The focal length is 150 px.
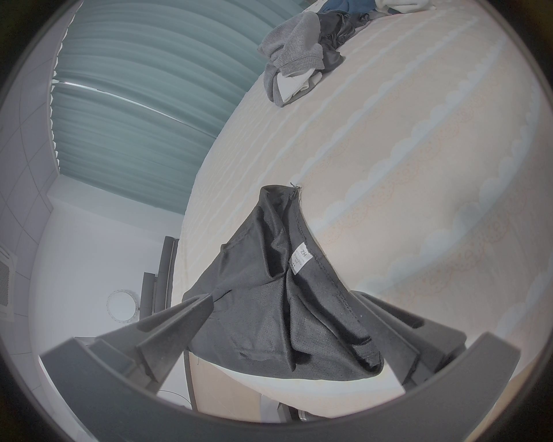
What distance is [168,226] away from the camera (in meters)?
2.170

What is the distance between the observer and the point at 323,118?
0.184m

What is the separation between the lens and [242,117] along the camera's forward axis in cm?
60.7

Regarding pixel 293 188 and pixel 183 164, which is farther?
pixel 183 164

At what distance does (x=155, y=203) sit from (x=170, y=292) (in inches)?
57.27

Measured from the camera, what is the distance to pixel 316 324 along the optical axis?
0.336 feet

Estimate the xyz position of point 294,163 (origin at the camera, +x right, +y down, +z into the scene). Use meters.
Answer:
(0.027, -0.084, 0.208)

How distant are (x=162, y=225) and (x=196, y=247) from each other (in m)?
2.220

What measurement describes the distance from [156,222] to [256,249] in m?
2.672

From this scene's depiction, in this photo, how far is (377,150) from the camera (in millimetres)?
117

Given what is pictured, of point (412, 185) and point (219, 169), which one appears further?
point (219, 169)

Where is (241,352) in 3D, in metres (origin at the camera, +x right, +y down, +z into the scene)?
(-0.047, 0.178, 0.158)

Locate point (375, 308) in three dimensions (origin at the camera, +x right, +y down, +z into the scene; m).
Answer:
(0.052, 0.046, 0.062)

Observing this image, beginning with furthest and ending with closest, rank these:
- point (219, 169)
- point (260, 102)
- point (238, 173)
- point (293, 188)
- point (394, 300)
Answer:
point (219, 169) → point (260, 102) → point (238, 173) → point (293, 188) → point (394, 300)

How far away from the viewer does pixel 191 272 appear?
0.519 metres

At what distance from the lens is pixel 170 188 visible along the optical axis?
192.3 centimetres

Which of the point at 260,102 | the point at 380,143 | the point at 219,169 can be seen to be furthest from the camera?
the point at 219,169

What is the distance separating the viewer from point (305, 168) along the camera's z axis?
0.618 ft

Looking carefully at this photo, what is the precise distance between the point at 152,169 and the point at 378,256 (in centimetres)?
240.5

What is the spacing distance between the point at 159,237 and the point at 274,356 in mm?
2746

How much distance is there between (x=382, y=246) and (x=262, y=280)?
0.130m

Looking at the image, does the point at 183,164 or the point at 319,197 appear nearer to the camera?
the point at 319,197

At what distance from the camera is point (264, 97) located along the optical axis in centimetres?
44.8
